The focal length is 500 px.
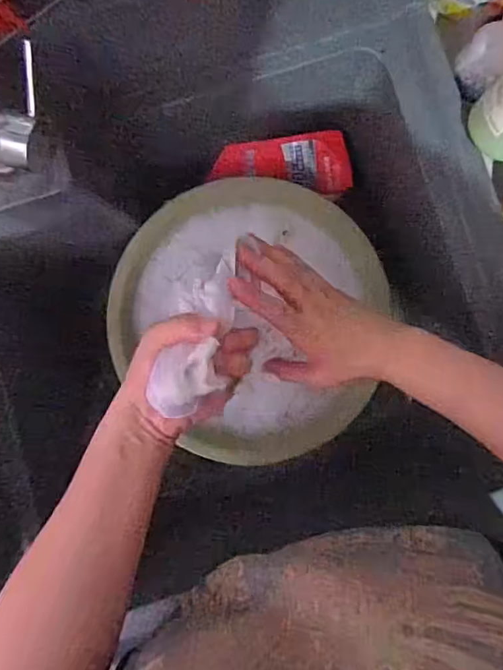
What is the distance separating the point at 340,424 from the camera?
0.63m

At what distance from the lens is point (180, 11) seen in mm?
464

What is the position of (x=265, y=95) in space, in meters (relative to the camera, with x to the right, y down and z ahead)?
(0.016, -0.288, 0.575)

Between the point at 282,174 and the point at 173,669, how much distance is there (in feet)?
1.81

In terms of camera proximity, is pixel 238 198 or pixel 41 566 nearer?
pixel 41 566

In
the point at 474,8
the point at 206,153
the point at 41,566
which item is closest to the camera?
the point at 41,566

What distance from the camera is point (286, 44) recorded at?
1.703 ft

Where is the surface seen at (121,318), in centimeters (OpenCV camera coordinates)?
(-16.2, -2.3, 64.3)

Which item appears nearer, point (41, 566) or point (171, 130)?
point (41, 566)

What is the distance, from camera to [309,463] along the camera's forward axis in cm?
63.4

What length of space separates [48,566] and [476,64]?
579mm

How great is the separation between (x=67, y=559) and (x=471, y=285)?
45.6 centimetres

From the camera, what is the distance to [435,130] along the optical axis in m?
0.52

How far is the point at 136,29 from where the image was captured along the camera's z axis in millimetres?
462

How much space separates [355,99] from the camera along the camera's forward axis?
0.58 metres

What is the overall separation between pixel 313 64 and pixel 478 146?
20.7 centimetres

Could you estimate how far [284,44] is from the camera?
519 millimetres

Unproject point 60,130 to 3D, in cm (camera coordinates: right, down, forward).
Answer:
(-19.0, -20.5, 49.3)

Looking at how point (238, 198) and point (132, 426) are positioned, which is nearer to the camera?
point (132, 426)

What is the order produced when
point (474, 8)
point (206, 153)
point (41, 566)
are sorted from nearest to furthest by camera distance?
point (41, 566) → point (474, 8) → point (206, 153)

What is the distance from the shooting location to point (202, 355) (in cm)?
36.0

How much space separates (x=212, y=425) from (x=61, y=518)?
277 millimetres

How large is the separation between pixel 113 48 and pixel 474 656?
53.8 cm
